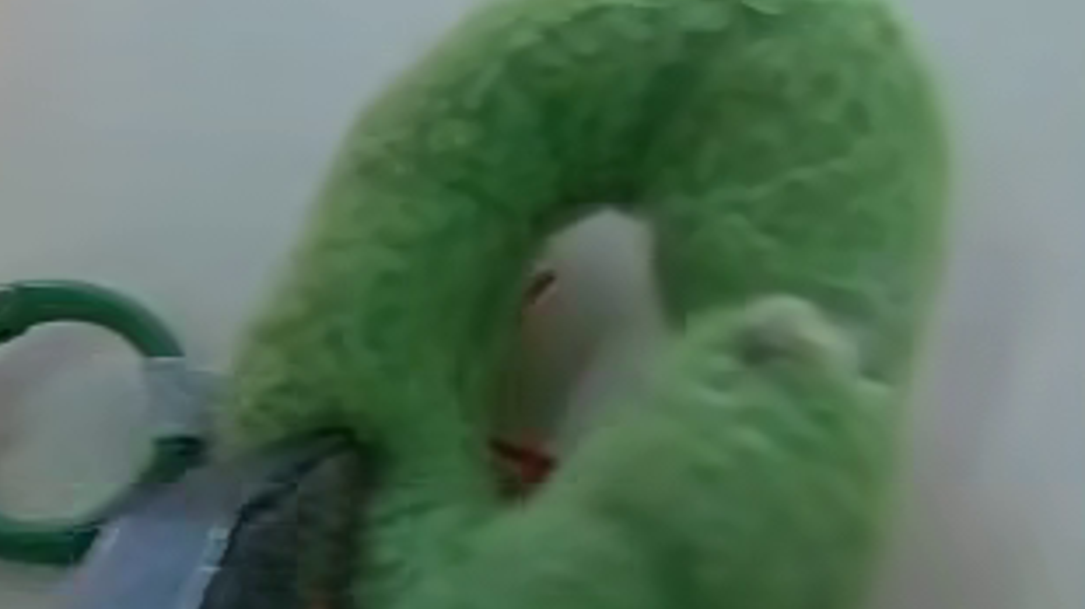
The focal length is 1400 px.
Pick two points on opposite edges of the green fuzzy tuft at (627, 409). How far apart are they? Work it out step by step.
Actual size ≈ 4.7 cm
Opposite edges: (250, 333), (891, 463)
Size in pixels = √((891 − 250)² + (463 − 333)²) = 654 px
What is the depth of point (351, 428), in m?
0.099
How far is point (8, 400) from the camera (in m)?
0.112
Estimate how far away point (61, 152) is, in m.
0.125
